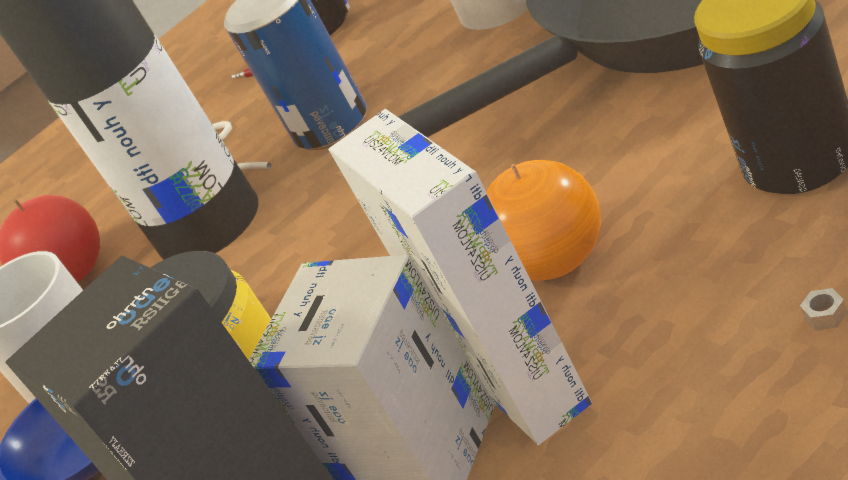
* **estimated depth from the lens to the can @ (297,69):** 98.3 centimeters
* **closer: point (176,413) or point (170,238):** point (176,413)
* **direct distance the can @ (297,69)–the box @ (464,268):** 39.4 centimeters
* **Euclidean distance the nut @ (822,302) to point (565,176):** 16.5 centimeters
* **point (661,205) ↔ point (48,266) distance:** 43.4 centimeters
